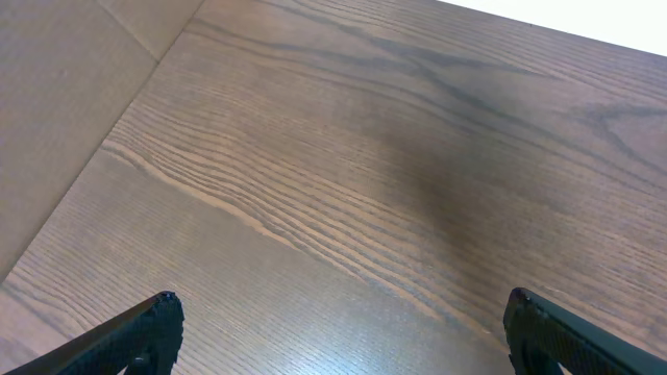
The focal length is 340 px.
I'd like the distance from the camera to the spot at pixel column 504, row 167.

Looks like 347 millimeters.

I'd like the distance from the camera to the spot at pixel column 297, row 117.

Looks like 398 millimeters.

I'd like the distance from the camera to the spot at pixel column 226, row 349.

Looks like 323 millimeters.

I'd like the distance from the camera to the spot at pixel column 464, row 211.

Looks like 338 millimeters.

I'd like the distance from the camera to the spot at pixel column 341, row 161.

Looks like 372 millimeters.

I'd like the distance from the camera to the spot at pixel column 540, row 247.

Looks like 318 millimeters.

